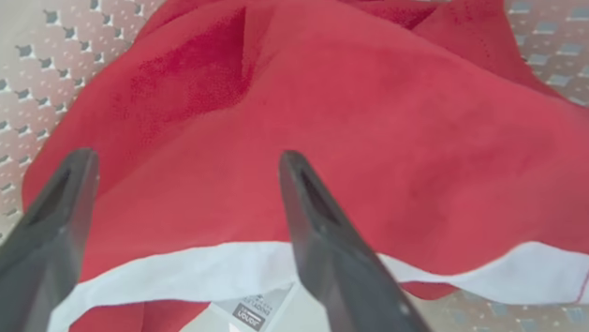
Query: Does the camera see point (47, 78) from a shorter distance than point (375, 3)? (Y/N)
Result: Y
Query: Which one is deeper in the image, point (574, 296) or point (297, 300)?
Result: point (297, 300)
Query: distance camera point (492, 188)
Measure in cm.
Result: around 15.9 centimetres
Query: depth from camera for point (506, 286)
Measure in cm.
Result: around 17.4 centimetres
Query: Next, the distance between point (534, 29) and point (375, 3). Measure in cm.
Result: around 6.0 centimetres
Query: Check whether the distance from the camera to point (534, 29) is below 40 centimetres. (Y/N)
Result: Y
